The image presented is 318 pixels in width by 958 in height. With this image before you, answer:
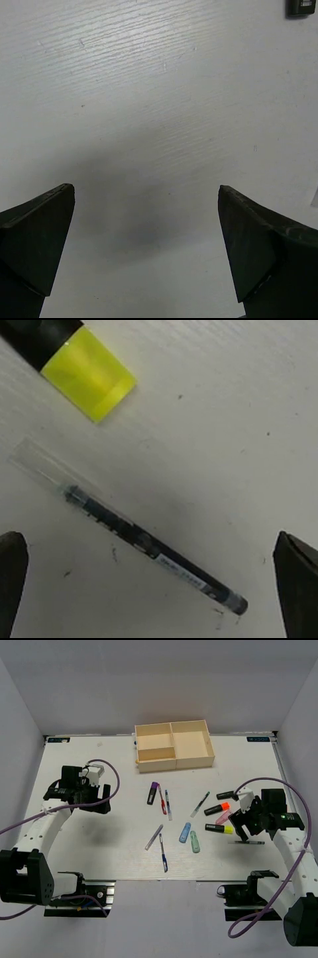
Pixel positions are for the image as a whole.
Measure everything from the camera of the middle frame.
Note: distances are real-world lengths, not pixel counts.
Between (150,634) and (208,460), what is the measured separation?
0.328 ft

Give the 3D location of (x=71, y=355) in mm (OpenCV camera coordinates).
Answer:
(-35, -50, 198)

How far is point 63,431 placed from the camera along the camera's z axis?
0.221 metres

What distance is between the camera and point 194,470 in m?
0.233

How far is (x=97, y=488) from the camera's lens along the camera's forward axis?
0.231 m

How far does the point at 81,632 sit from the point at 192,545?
0.245 feet

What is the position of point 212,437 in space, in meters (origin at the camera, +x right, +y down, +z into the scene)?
(0.026, -0.020, 0.230)

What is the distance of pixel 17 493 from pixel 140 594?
81 millimetres

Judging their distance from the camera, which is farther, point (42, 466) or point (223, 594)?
point (223, 594)

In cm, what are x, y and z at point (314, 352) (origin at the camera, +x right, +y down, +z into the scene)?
(7.3, -5.9, 22.3)

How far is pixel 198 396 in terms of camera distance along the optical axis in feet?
0.733

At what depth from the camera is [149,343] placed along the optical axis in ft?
0.703

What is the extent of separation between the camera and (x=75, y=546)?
0.238 m

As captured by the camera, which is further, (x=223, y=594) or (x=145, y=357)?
(x=223, y=594)

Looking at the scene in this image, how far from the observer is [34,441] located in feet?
0.726

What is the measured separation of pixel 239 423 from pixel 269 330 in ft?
0.145

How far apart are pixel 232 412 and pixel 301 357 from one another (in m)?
0.041

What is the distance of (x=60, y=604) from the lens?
24.6cm

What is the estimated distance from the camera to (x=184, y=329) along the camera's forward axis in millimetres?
214
